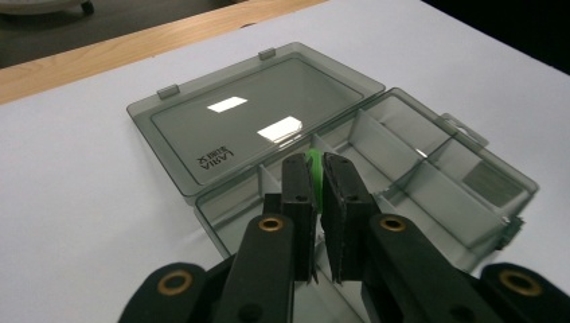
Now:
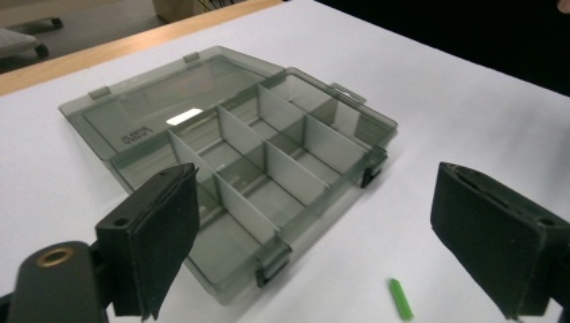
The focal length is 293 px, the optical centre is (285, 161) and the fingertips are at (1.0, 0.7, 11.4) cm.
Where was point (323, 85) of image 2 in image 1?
[433, 115]
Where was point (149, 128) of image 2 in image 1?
[229, 150]
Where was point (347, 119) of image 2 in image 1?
[458, 159]
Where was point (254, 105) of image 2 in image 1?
[348, 130]
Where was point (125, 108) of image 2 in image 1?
[198, 115]
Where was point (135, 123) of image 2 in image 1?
[211, 138]
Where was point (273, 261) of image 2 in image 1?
out of view
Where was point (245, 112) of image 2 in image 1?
[336, 136]
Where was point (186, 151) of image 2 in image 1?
[273, 186]
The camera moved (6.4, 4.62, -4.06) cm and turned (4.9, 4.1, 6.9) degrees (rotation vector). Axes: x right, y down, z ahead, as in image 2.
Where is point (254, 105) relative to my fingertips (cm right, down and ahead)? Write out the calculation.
In image 1: (348, 130)
Lens distortion: small
Without the rotation = (348, 130) rotated by (-4.9, -4.1, -6.9) degrees = (323, 149)
Parallax in x = 323 - 254 = 69 px
Pixels from centre = 323 - 285 = 38 px
Depth = (focal length * move right - pixels from centre * move ahead) / parallax = (293 * 6.4 - 38 * (-4.06)) / 69 = (1875.2 - (-154.28)) / 69 = 2029.48 / 69 = 29.4 cm
Right of the camera = (x - centre x) * depth / focal length = (254 - 285) * 29.4 / 293 = -3.1 cm
Down from the camera = (y - centre y) * depth / focal length = (105 - 161) * 29.4 / 293 = -5.6 cm
From the fingertips = (right, down, depth) - fingertips = (-3.1, -5.6, 29.4) - (1.0, 0.7, 11.4) = (-4.1, -6.3, 18.0) cm
Between the fingers? no
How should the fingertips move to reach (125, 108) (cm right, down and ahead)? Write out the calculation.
In image 1: (198, 115)
Lens distortion: small
Without the rotation = (198, 115) rotated by (-4.9, -4.1, -6.9) degrees = (172, 152)
Parallax in x = 172 - 125 = 47 px
Pixels from centre = 172 - 285 = -113 px
Depth = (focal length * move right - pixels from centre * move ahead) / parallax = (293 * 6.4 - (-113) * (-4.06)) / 47 = (1875.2 - 458.78) / 47 = 1416.42 / 47 = 30.1 cm
Right of the camera = (x - centre x) * depth / focal length = (125 - 285) * 30.1 / 293 = -16.4 cm
Down from the camera = (y - centre y) * depth / focal length = (108 - 161) * 30.1 / 293 = -5.4 cm
From the fingertips = (right, down, depth) - fingertips = (-16.4, -5.4, 30.1) - (1.0, 0.7, 11.4) = (-17.4, -6.1, 18.7) cm
Between the fingers? no
